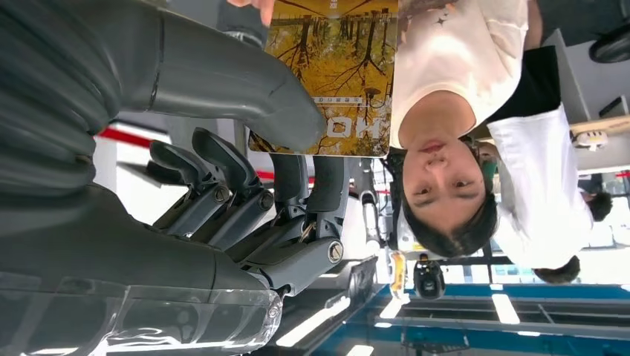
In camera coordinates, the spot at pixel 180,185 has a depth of 113 cm.
